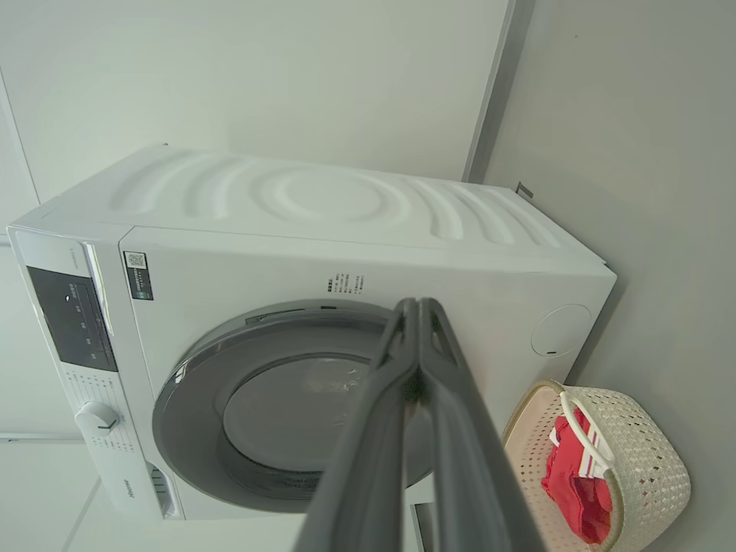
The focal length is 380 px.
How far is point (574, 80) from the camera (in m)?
0.762
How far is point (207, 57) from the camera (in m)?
0.820
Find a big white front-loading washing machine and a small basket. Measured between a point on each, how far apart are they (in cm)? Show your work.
Big white front-loading washing machine: at (222, 265), depth ≈ 44.8 cm
Small basket: at (648, 480), depth ≈ 45.0 cm
Difference across the image ≈ 57.7 cm
Depth difference = 45.0 - 44.8 = 0.2 cm
Distance = √(difference across the image² + depth difference²) = √(57.7² + 0.2²) = 57.7 cm
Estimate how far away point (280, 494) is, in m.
0.639
